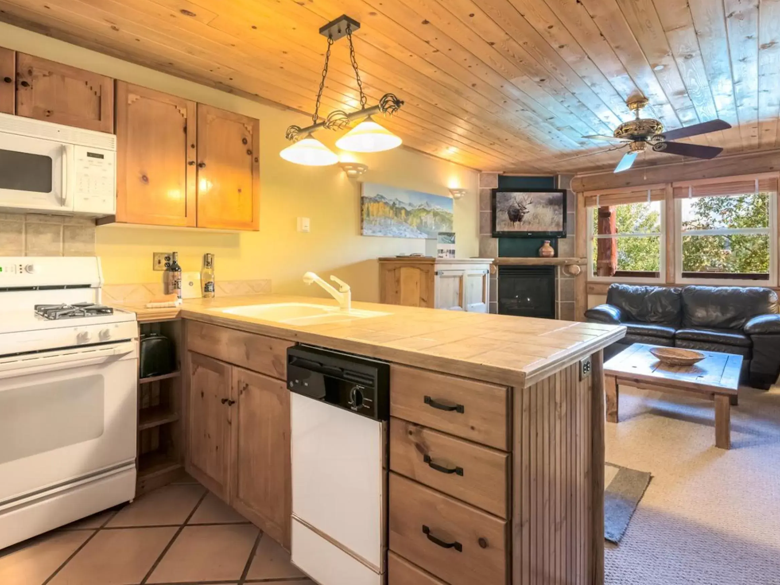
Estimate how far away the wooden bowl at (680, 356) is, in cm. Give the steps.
Opposite edges: (649, 351), (705, 356)
Real size ≈ 40.5 cm
Apparent size = √((705 - 649)² + (356 - 351)²) = 56 px
Focal length ≈ 420 px
Distance from the camera = focal length × real size / apparent size = 420 × 40.5 / 56 = 303.8 cm
